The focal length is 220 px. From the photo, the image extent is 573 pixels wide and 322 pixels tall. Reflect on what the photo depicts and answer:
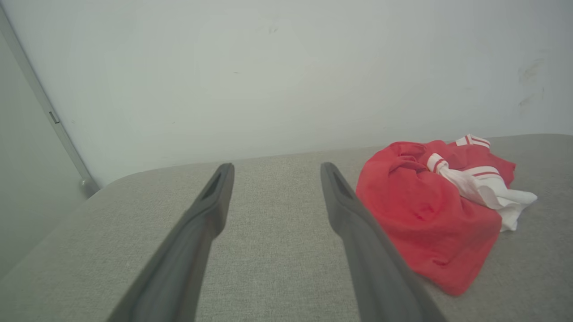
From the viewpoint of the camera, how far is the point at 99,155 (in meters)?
0.680

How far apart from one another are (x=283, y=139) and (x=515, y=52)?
70.2 cm

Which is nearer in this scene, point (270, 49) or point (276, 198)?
point (276, 198)

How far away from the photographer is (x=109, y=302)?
0.687ft

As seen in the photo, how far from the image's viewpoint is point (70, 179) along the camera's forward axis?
0.640 meters

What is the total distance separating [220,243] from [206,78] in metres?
0.466

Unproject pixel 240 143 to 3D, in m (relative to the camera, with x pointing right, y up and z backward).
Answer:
(-0.137, 0.029, -0.668)

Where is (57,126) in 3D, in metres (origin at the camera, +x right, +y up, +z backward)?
(-0.664, 0.077, -0.611)

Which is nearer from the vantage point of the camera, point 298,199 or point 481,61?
point 298,199

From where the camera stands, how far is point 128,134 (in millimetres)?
650

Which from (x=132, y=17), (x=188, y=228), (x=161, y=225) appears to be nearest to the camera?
(x=188, y=228)

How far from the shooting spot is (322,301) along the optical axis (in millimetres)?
195

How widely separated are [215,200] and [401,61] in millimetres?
656

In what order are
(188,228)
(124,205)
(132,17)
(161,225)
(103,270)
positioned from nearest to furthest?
1. (188,228)
2. (103,270)
3. (161,225)
4. (124,205)
5. (132,17)

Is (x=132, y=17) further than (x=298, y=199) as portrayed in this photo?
Yes

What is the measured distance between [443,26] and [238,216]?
26.54 inches

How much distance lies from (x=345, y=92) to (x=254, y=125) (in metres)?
0.275

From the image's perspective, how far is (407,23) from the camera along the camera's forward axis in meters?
0.541

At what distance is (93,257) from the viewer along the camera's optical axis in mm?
263

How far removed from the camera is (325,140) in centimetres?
66.9

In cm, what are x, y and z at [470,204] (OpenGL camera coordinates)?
(18.6, -5.2, -21.3)

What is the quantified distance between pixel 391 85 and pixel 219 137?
51.6 centimetres

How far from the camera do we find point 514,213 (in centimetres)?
23.3
